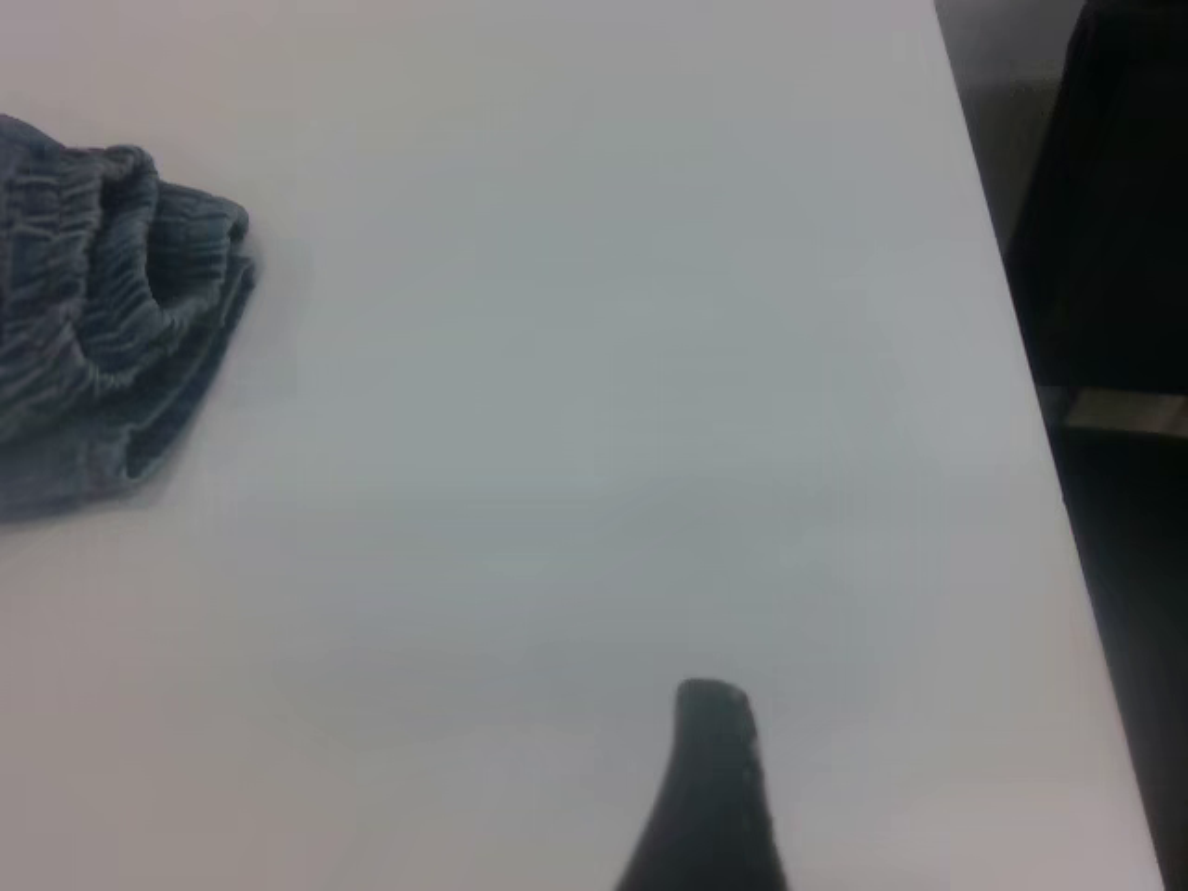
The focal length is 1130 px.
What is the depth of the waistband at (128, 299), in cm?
47.2
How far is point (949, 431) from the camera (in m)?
0.482
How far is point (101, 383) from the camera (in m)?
0.435
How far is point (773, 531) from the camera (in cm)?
45.6
